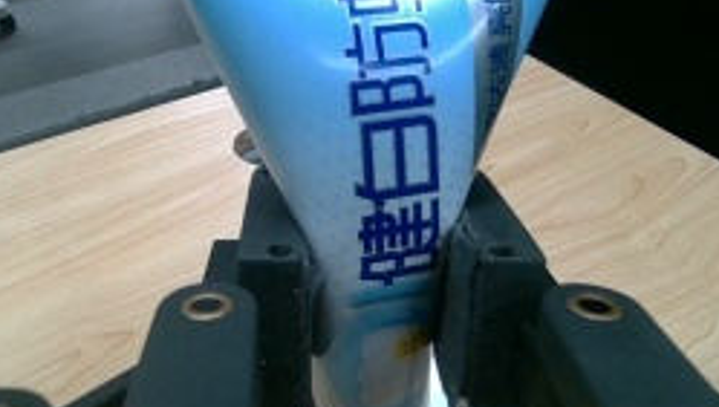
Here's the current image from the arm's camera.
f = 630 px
> Find the depth of the blue toothpaste tube at x=382, y=73. I need it in inches.
Approx. 3.0 inches.
> how far away is the point at x=677, y=278 from the camera in this shot
I need it in inches.
Approx. 14.0 inches.
> Work out which of the point at x=662, y=203 and the point at x=307, y=148 is closer to the camera.
The point at x=307, y=148.
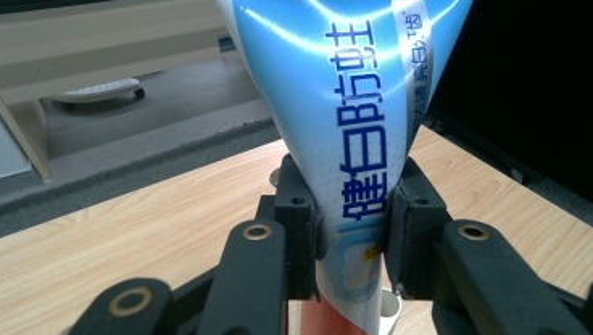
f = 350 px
> Find the depth of the point at x=326, y=71. I need it in inches.
Approx. 3.0 inches.
> how far away is the blue tube at x=347, y=126 from the camera in this shot
I need it in inches.
Approx. 3.1 inches.
> Work out which of the point at x=13, y=102 and the point at x=200, y=295 is closer to the camera.
The point at x=200, y=295.
